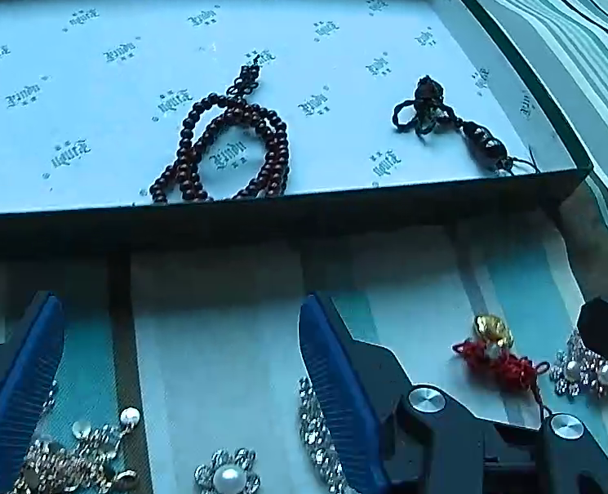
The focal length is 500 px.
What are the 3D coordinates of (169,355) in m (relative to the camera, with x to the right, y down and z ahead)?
(-0.047, 0.040, 0.175)

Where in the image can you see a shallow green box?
(184, 224)

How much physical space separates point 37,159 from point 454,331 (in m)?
0.199

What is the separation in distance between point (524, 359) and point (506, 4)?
14.14 inches

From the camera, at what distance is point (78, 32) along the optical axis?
0.247 metres

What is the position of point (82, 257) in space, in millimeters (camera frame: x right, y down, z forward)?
(-85, 5, 182)

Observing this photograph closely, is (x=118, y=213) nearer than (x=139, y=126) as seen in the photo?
Yes

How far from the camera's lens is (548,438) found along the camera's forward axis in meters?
0.080

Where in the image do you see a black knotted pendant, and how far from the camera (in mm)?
[486, 144], 256 mm

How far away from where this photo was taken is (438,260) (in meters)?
0.226

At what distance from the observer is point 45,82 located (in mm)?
222

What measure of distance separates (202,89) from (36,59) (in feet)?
0.311

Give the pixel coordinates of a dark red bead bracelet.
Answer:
(224, 149)

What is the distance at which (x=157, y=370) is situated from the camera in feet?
0.561

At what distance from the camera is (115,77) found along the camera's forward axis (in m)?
0.235

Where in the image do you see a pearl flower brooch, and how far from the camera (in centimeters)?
(226, 480), 15.2 centimeters

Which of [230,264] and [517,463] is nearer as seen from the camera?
[517,463]

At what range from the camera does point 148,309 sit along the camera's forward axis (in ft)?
0.595

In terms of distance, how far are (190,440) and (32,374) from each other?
0.086 meters

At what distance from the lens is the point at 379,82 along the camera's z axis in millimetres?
280

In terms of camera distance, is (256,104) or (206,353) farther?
(256,104)

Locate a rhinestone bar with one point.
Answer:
(318, 435)
